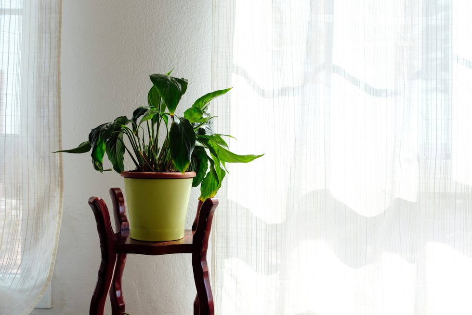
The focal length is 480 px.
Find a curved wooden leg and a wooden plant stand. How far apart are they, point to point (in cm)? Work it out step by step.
Curved wooden leg: pixel (106, 255), depth ≈ 112.9 cm
Wooden plant stand: pixel (132, 246), depth ≈ 112.6 cm
Gap across the image ≈ 6.6 cm
Depth gap = 112.9 - 112.6 = 0.3 cm
Distance = √(gap across the image² + depth gap²) = √(6.6² + 0.3²) = 6.6 cm
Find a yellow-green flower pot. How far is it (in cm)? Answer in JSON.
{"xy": [157, 204], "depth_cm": 114.3}
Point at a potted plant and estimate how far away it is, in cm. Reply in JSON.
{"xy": [163, 157], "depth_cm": 119.1}
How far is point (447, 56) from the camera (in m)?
1.444
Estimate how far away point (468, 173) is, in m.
1.444
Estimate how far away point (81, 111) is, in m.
1.535
